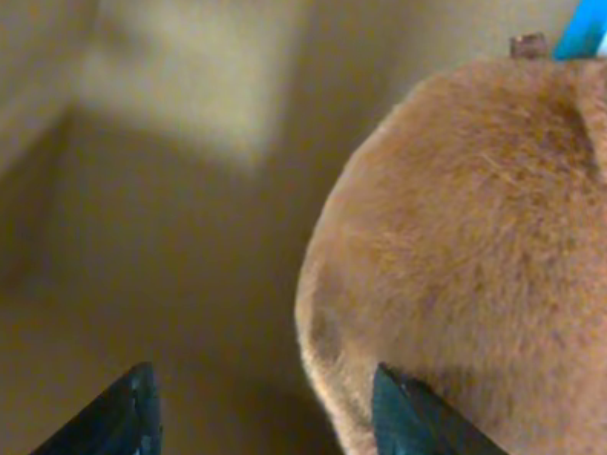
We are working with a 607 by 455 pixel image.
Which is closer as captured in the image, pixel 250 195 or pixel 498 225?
pixel 498 225

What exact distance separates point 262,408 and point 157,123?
110mm

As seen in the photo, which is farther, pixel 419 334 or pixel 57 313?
pixel 57 313

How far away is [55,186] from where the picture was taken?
0.557 feet

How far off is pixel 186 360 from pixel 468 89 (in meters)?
0.135

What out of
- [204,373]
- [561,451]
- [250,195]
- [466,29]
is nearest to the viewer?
[561,451]

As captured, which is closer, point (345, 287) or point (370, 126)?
point (345, 287)

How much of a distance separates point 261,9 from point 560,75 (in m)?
0.086

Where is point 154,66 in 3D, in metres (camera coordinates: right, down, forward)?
(-0.048, -0.052, 0.154)

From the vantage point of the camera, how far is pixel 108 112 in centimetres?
16.0

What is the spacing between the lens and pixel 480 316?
3.80 inches

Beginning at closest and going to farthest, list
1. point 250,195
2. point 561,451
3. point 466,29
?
point 561,451 → point 466,29 → point 250,195

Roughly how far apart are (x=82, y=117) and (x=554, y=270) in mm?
145

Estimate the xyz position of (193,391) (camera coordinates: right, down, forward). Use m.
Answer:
(-0.040, 0.059, 0.181)

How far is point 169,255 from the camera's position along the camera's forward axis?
0.566 feet

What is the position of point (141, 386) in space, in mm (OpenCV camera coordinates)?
(-27, 27, 83)

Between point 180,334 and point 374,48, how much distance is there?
0.390ft

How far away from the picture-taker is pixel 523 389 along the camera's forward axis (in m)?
0.094

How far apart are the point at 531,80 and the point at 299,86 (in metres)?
0.069

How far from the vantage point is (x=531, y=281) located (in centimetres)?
9.5

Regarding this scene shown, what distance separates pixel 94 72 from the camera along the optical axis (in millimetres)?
157

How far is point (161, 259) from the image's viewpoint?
17.3cm

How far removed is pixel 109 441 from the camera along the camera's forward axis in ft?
0.218
